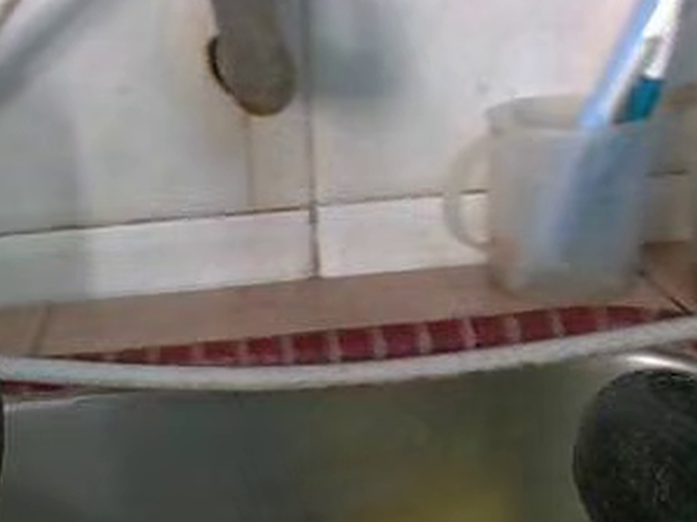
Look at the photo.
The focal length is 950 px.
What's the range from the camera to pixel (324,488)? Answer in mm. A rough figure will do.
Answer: 406 millimeters
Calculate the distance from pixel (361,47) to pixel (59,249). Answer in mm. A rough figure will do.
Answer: 172 millimeters
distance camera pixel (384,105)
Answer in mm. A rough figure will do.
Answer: 450 millimeters
